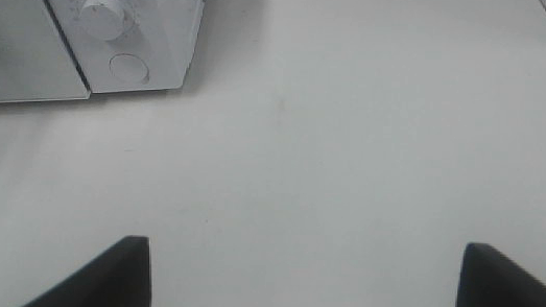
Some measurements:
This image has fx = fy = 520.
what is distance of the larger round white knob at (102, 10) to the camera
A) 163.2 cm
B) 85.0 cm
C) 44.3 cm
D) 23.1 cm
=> C
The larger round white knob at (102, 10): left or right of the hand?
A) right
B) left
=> B
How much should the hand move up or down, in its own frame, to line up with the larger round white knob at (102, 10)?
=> 1.6 cm up
